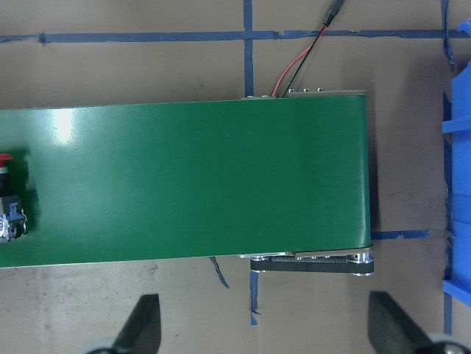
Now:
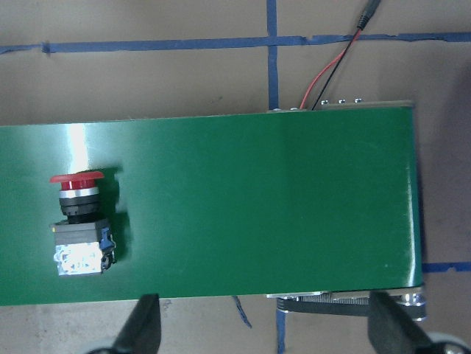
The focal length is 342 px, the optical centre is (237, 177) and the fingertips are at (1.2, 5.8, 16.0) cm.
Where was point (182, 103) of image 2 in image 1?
[167, 90]
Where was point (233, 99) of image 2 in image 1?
[213, 86]
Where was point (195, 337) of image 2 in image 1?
[179, 297]
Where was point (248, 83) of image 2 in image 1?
[226, 73]
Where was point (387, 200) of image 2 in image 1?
[342, 176]
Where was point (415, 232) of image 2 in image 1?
[366, 203]
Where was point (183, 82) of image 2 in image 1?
[168, 71]
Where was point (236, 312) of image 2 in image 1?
[215, 275]
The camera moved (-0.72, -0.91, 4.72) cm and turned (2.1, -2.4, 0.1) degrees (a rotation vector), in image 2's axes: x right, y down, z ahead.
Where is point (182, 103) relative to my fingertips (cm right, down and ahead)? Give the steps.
Same point in image 1: (167, 90)
Lens distortion: small
Without the rotation = (167, 90) rotated by (-2.1, 2.4, -0.1) degrees = (182, 104)
Disparity in y = 104 − 103 = 1 px, too small to triangulate
Estimated depth ≈ 35.6 cm
Right of the camera ≈ -5.6 cm
Down from the camera ≈ -7.6 cm
Offset = (right, down, depth) − fingertips = (-5.6, -7.6, 35.6) − (1.2, 5.8, 16.0) = (-6.8, -13.4, 19.6) cm
Between the fingers? no
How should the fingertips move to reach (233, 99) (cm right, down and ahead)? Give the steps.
Same point in image 1: (213, 86)
Lens distortion: small
Without the rotation = (213, 86) rotated by (-2.1, 2.4, -0.1) degrees = (227, 100)
Disparity in x = 227 − 233 = -6 px, too small to triangulate
Estimated depth ≈ 35.6 cm
Right of the camera = (x − centre x) × depth / focal length = (233 − 237) × 35.6 / 342 = -0.4 cm
Down from the camera = (y − centre y) × depth / focal length = (99 − 177) × 35.6 / 342 = -8.1 cm
Offset = (right, down, depth) − fingertips = (-0.4, -8.1, 35.6) − (1.2, 5.8, 16.0) = (-1.6, -13.9, 19.6) cm
Between the fingers? no
